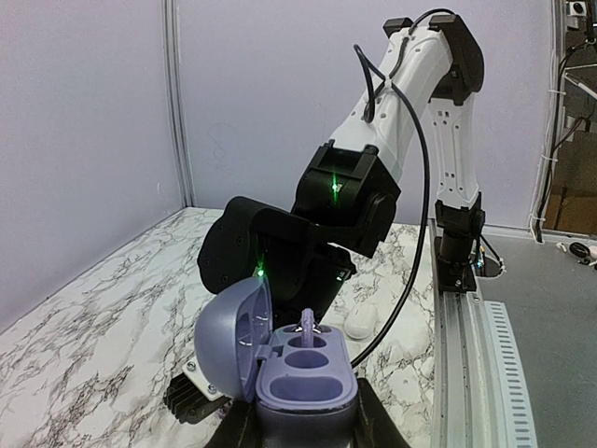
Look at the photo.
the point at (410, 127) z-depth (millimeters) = 283
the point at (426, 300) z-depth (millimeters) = 469
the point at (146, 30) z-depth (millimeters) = 685
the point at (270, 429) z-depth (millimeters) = 69
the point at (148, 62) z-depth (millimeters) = 726
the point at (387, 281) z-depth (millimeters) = 525
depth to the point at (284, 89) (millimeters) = 751
